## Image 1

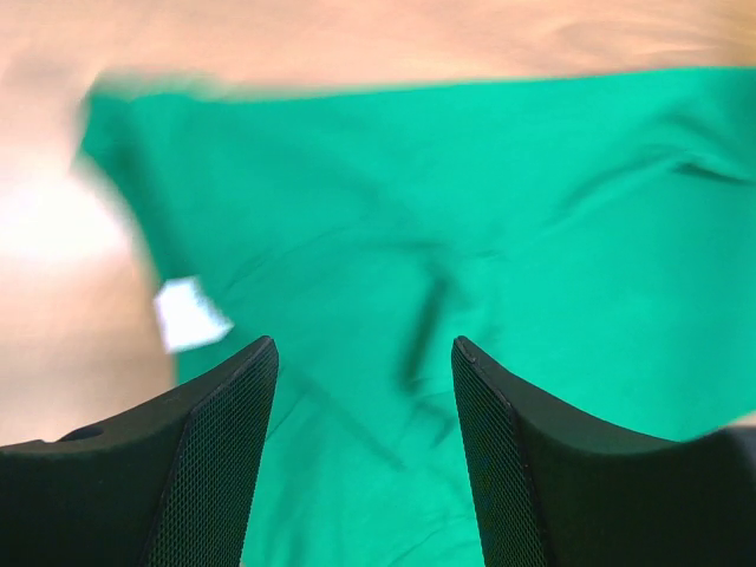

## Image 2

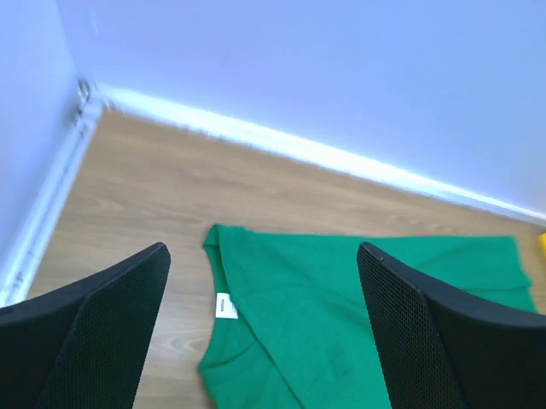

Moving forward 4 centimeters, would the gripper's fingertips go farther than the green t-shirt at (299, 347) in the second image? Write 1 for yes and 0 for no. 0
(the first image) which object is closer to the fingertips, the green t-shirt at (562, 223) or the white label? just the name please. the white label
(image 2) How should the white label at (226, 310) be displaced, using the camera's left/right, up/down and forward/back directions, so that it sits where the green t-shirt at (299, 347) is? right 9.5 centimeters; down 5.4 centimeters; forward 1.6 centimeters
